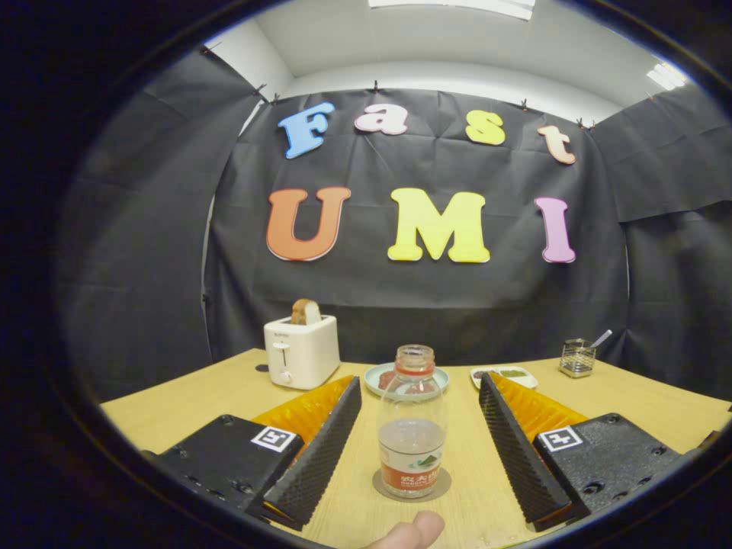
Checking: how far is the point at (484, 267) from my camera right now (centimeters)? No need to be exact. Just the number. 74
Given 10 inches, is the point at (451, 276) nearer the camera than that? no
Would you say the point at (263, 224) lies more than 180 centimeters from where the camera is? no
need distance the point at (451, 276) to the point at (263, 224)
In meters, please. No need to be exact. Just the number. 0.69
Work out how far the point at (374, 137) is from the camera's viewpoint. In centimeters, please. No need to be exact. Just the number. 86
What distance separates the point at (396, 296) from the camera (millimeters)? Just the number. 751
